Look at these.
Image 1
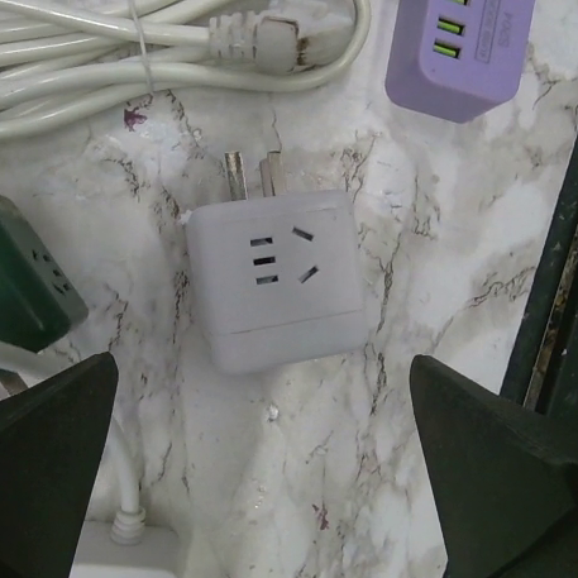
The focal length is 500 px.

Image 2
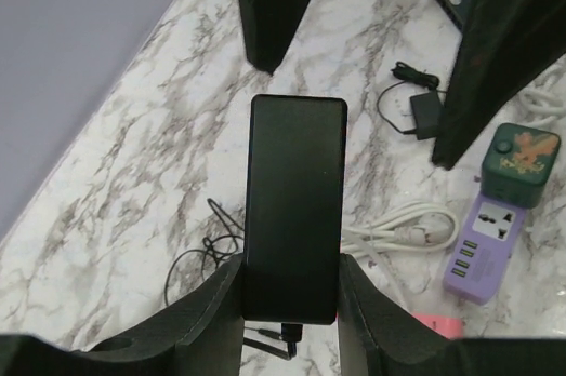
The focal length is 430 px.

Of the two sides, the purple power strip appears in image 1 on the right.
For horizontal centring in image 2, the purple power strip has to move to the left.
